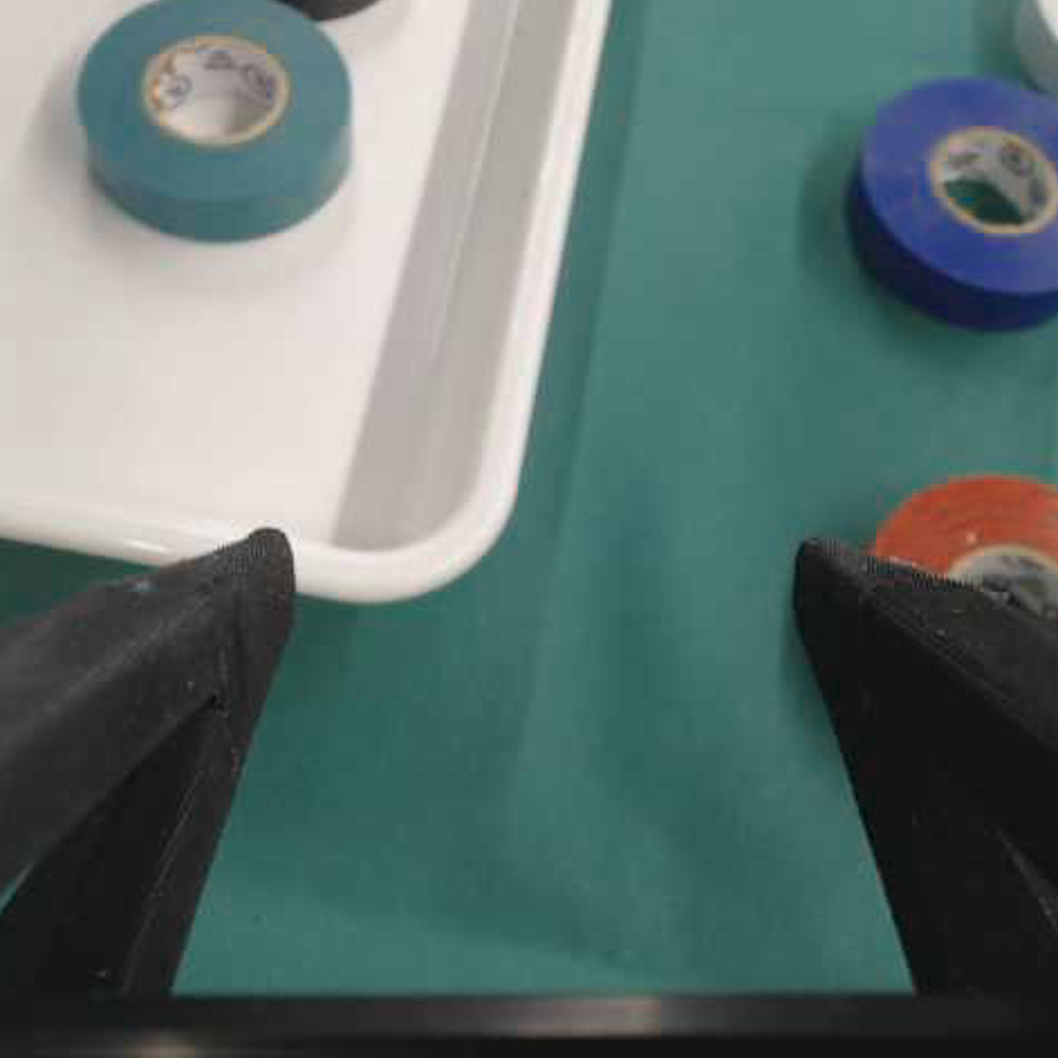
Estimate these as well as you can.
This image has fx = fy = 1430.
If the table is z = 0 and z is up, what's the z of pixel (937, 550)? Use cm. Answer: 1.8 cm.
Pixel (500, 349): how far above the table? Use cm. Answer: 3.7 cm.
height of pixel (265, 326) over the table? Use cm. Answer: 0.0 cm.
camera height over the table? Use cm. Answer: 31.4 cm.
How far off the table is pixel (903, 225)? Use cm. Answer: 1.8 cm.
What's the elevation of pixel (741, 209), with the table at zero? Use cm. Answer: 0.0 cm.
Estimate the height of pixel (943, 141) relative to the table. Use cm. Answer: 1.8 cm.
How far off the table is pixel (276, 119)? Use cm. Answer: 2.1 cm.
